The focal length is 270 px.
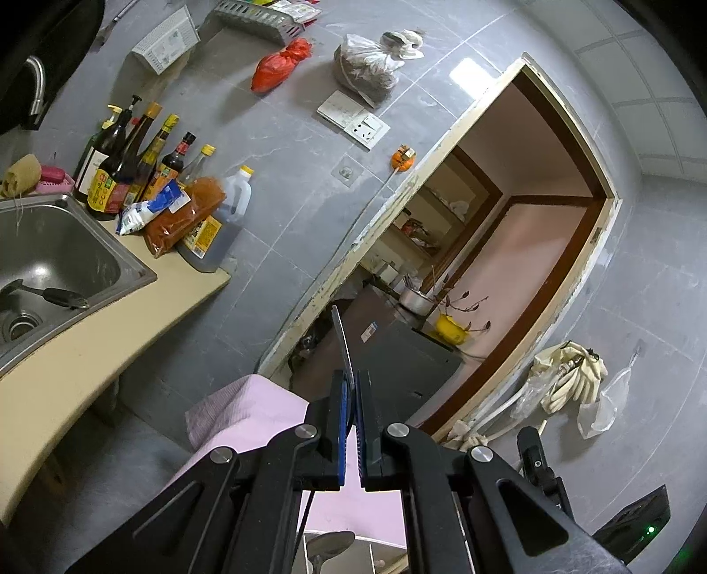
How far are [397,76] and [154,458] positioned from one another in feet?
4.71

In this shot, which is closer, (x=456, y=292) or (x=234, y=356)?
(x=234, y=356)

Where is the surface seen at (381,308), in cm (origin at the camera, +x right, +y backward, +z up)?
(15.1, -129.0, -0.6)

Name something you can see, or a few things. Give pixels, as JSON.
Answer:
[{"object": "flat metal utensil handle", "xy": [343, 345]}, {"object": "dark utensil", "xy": [53, 296]}, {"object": "steel sink", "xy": [58, 247]}]

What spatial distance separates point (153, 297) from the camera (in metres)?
0.37

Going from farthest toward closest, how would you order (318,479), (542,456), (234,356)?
(234,356) → (542,456) → (318,479)

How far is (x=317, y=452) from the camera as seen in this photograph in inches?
3.12

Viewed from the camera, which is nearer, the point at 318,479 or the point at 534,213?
the point at 318,479

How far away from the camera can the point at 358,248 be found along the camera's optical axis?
2.240 ft

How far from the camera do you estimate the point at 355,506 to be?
0.993 feet

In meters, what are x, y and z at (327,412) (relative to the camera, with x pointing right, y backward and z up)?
(-0.008, -0.095, -0.039)

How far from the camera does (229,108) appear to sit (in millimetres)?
509

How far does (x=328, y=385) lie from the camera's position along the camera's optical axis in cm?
131.0

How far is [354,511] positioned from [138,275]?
50.5 centimetres

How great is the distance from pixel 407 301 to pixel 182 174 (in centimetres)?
125.3

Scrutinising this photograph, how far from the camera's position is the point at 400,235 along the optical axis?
6.607 feet

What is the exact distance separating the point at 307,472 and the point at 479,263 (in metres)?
1.92

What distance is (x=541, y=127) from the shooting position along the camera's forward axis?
1017 millimetres
